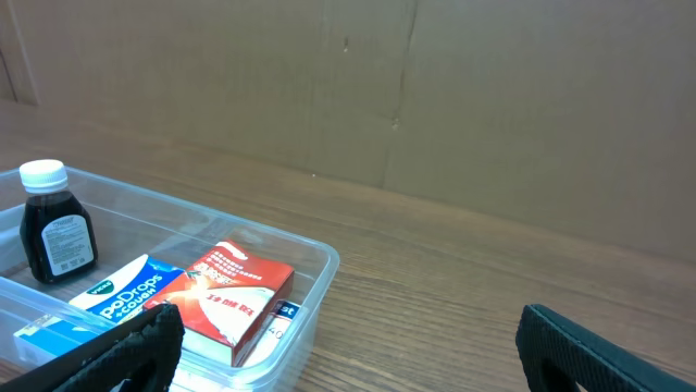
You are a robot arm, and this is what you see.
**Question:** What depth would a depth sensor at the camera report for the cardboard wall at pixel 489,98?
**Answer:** 54.1 cm

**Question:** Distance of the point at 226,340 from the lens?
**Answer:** 22.0 cm

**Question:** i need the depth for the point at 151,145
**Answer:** 69.8 cm

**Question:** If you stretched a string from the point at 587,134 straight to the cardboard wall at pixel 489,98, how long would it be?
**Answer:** 15.2 cm

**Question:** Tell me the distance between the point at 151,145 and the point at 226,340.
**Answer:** 60.0 cm

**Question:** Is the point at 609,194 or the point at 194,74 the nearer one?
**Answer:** the point at 609,194

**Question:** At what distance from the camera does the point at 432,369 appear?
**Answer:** 30.8 cm

